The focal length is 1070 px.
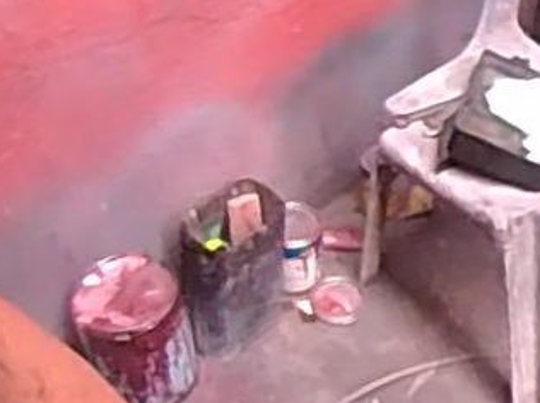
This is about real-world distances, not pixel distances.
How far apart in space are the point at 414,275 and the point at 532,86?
1.516 feet

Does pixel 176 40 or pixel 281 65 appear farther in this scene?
pixel 281 65

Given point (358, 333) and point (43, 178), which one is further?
point (358, 333)

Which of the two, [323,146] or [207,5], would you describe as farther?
[323,146]

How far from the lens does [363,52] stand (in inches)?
74.96

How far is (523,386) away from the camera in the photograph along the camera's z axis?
5.644 feet

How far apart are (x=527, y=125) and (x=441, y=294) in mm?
434

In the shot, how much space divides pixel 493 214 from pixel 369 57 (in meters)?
0.516

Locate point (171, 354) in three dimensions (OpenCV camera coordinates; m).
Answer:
(-0.151, 0.237, 1.698)

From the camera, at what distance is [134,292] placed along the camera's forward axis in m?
1.668

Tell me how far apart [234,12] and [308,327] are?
593mm

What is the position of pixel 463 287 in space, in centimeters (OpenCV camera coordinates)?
(35.2, 15.7, 193.3)

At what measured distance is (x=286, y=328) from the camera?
1.904m

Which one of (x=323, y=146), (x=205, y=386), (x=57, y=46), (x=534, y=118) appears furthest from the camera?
(x=323, y=146)

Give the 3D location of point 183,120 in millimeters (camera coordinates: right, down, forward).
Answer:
(-132, -126, 1676)

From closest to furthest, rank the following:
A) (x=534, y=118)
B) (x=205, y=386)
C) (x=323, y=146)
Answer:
1. (x=534, y=118)
2. (x=205, y=386)
3. (x=323, y=146)

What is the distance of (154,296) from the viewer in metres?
1.667

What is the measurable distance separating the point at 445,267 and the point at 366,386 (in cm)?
29.8

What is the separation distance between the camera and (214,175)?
5.822ft

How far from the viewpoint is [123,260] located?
1.695m

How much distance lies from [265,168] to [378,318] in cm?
34.1

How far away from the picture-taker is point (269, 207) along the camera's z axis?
1771mm

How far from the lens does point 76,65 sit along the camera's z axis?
149.3 centimetres
